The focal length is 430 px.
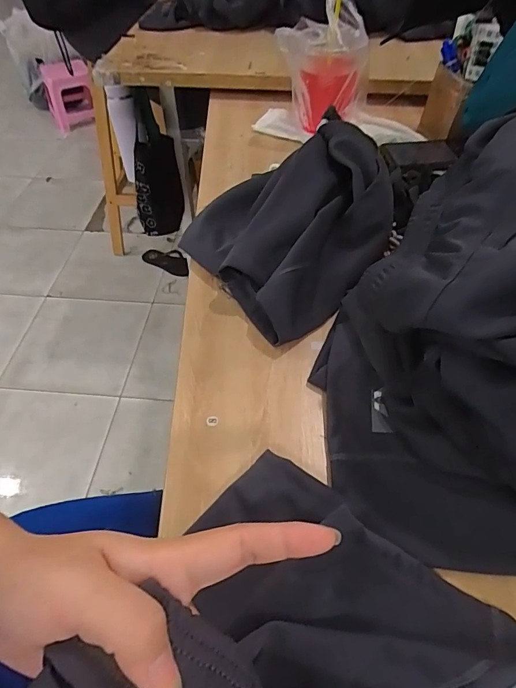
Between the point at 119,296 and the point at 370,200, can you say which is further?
the point at 119,296

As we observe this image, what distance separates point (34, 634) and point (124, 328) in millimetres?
1427

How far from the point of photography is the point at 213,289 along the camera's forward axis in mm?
526

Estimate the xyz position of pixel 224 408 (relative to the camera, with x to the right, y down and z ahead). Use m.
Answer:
(-0.032, 0.063, 0.418)

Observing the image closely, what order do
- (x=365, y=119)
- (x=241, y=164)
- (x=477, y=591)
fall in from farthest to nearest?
(x=365, y=119) > (x=241, y=164) > (x=477, y=591)

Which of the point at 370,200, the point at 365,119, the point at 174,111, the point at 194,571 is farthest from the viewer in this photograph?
the point at 174,111

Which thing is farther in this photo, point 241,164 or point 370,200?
point 241,164

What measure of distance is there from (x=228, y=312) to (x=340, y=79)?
473 mm

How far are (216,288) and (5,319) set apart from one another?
1.363 m

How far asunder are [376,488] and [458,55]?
2.358 ft

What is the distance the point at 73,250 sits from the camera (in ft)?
5.727

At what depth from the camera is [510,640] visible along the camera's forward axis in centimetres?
29.2

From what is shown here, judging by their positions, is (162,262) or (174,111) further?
(162,262)

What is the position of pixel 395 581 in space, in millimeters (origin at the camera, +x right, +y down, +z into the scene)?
(99, 171, 309)

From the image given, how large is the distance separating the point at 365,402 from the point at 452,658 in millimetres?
197

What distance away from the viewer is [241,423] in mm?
412

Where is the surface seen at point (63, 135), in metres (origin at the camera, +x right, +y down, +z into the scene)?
(-1.109, -1.185, 2.445)

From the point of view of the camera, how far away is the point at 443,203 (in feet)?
1.228

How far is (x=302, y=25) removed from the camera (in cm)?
70.2

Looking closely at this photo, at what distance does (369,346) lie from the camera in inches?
16.03

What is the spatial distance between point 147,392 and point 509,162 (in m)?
1.158

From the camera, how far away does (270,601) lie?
281mm

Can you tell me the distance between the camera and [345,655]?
0.888 feet
